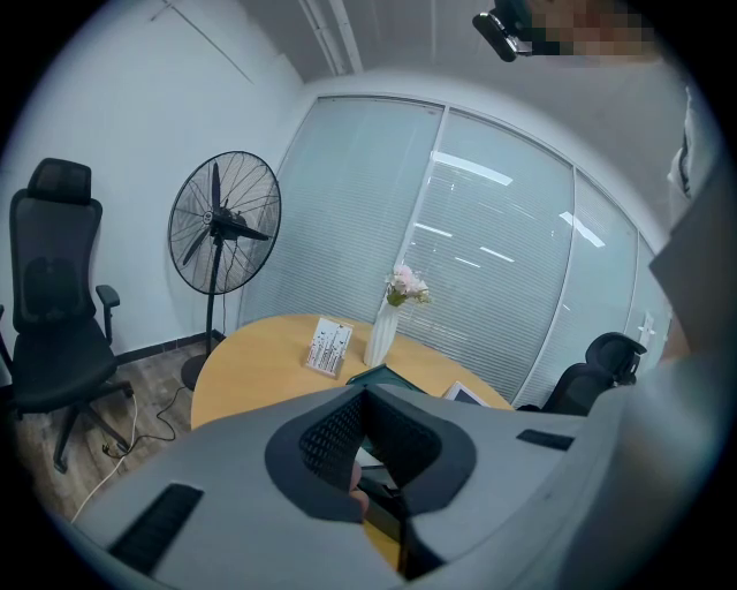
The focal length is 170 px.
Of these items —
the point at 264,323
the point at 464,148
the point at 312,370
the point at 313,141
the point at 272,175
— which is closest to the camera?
the point at 312,370

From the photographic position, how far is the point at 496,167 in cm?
84.4

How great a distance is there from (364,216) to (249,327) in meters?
0.887

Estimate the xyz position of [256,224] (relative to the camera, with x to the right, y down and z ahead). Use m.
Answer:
(-0.596, -0.369, 0.789)

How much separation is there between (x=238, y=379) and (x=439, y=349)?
99.7 centimetres

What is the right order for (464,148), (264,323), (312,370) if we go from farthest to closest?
(464,148)
(264,323)
(312,370)

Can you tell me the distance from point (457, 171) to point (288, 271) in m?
1.327

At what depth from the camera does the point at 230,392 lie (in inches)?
9.78

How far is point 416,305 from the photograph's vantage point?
1002 millimetres

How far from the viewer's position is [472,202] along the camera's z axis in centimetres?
90.0

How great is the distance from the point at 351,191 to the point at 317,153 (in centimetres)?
48.3

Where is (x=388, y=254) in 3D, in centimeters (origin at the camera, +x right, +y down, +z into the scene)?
(11.7, -23.8, 102.2)

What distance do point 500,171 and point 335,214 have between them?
3.771 feet

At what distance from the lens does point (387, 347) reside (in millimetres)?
536

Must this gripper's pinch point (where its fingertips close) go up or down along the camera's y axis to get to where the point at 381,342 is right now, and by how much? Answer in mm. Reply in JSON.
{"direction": "down", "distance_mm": 99}

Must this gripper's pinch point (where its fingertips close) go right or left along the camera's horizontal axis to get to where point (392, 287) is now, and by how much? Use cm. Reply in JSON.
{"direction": "right", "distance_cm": 5.8}

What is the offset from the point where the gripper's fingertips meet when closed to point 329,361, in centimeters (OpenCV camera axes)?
(-11.0, 12.2, 32.0)

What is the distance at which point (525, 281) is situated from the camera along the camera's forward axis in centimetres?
85.8

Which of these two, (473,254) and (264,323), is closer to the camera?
(264,323)

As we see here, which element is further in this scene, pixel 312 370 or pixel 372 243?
pixel 372 243

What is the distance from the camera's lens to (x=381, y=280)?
103.8cm

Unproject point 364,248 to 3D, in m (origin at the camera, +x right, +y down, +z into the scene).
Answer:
(-0.028, -0.281, 1.050)

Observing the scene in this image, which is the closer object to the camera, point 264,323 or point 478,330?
point 264,323

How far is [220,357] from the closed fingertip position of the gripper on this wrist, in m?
0.415

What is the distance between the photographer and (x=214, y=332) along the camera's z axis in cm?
118.6

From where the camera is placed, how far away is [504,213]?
2.828ft

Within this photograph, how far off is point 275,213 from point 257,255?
222 mm
